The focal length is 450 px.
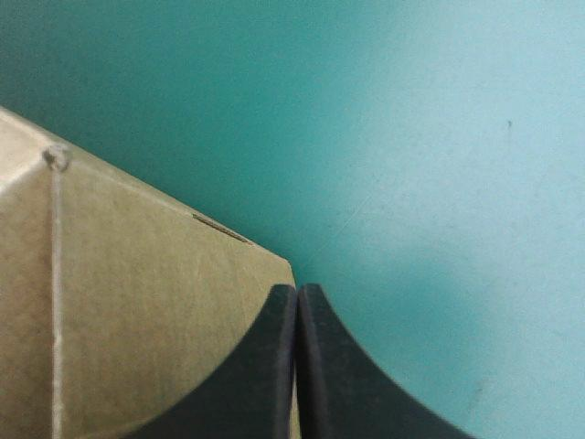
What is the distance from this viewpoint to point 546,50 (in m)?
0.26

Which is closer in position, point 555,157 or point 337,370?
point 337,370

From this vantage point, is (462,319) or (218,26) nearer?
(462,319)

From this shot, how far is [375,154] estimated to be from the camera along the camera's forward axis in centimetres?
27.6

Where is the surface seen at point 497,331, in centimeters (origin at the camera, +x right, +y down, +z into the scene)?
(11.1, 7.2, 24.5)

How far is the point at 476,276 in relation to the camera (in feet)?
0.83

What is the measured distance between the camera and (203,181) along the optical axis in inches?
12.07

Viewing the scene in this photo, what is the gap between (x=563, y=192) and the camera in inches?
9.64

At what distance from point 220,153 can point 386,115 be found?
111mm

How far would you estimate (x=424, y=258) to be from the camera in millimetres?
261

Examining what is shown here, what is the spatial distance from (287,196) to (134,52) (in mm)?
161

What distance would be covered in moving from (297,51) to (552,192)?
0.569 feet

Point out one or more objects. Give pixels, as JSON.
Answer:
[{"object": "cover", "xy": [164, 293]}]

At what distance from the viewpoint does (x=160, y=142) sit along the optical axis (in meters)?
0.32

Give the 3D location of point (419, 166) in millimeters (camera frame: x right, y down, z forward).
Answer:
(75, -19, 267)

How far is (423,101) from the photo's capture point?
27.1cm

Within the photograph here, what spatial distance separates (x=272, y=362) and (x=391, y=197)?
201 mm

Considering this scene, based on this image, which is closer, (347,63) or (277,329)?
(277,329)
